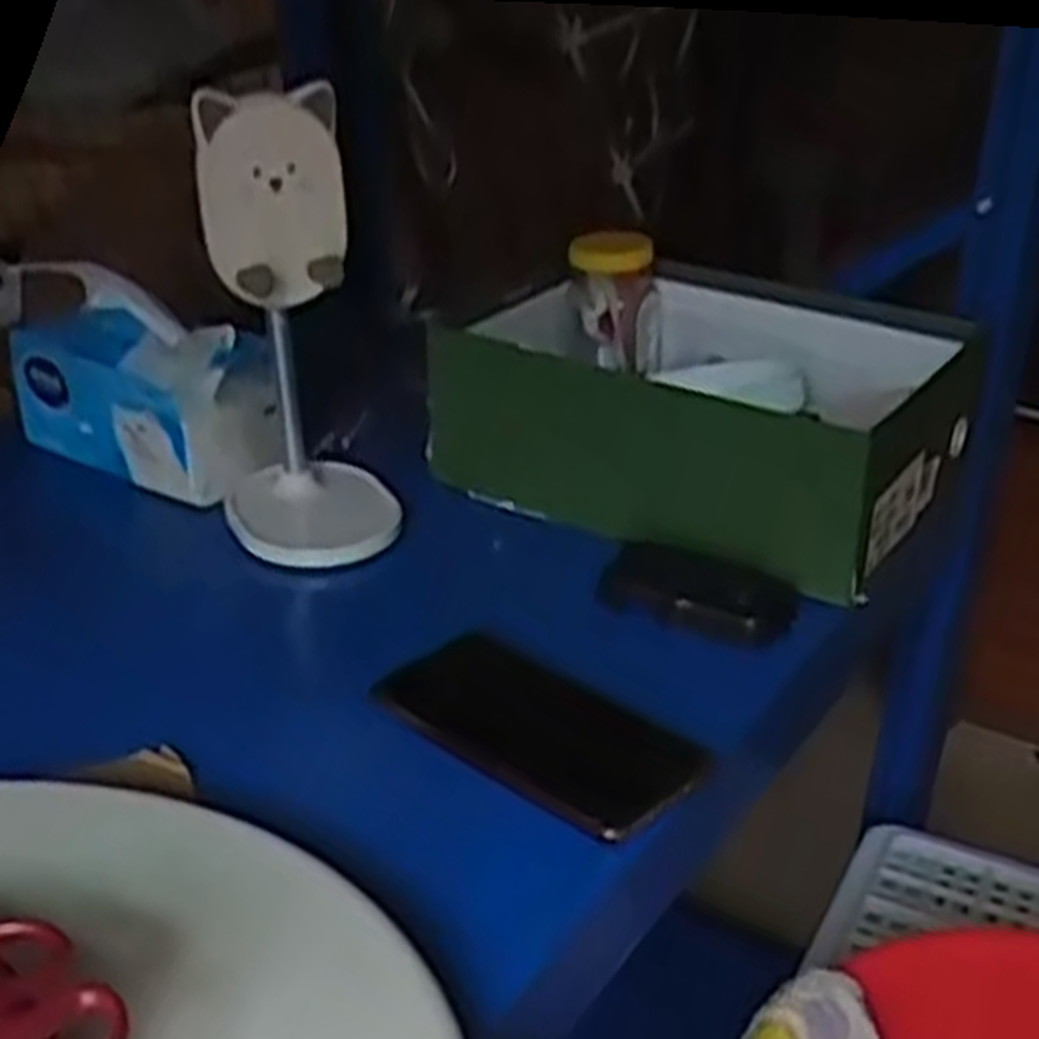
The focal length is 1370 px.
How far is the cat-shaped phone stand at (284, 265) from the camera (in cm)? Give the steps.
Edge pixels: (271, 90), (314, 572)
Real size ≈ 27.8 cm
Apparent size = √((314 − 271)² + (572 − 90)²) = 484 px
Distance = focal length × real size / apparent size = 1370 × 27.8 / 484 = 78.7 cm
